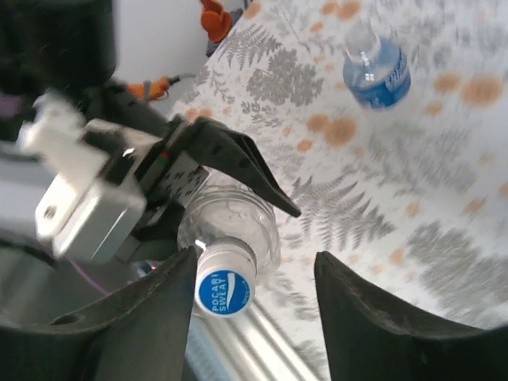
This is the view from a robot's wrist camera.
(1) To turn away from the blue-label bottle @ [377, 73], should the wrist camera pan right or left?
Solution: left
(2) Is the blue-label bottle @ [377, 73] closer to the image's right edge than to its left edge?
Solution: yes
